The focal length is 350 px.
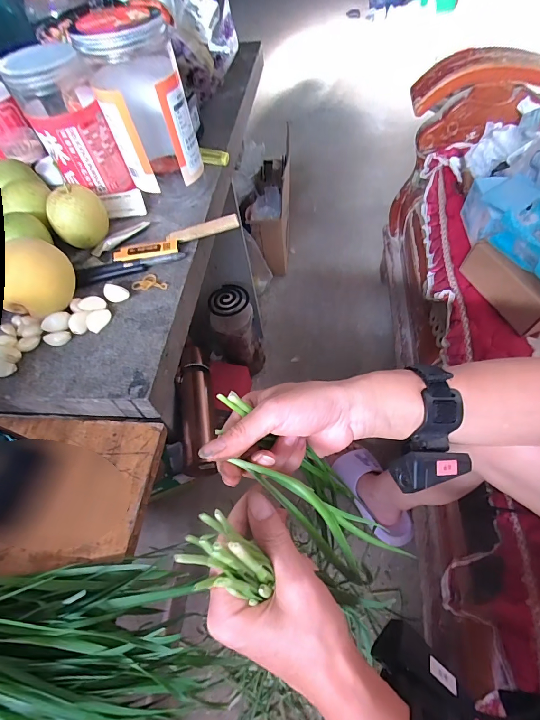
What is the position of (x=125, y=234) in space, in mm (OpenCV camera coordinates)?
(-184, -156, 487)

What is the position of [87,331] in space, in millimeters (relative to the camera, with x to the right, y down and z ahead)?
(-194, -26, 392)

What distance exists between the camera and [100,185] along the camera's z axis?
495mm

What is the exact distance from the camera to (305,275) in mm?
1247

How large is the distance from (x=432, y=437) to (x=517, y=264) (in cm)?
46.5

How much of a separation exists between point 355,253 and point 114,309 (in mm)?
1412

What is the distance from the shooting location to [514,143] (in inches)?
31.96

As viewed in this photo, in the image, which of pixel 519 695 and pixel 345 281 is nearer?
pixel 519 695

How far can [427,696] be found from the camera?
8.12 inches

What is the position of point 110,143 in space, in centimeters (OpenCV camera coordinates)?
(-19.5, -26.1, 48.1)

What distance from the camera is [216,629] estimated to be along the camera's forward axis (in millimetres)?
191

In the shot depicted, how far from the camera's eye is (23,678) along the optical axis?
0.209 metres

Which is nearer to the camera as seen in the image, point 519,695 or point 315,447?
point 315,447

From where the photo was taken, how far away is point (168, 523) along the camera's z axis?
79.5cm

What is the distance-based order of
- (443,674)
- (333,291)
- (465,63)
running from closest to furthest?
(443,674) → (465,63) → (333,291)

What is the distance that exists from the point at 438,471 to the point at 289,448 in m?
0.131

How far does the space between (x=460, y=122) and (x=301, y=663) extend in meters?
1.120

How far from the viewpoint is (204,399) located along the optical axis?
0.835 m

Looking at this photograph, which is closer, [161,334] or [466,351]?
[161,334]

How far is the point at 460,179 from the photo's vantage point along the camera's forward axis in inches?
34.61

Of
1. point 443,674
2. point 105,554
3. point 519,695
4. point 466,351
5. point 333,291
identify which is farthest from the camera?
point 333,291

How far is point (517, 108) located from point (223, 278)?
78.9 cm

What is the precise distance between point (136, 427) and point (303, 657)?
244mm
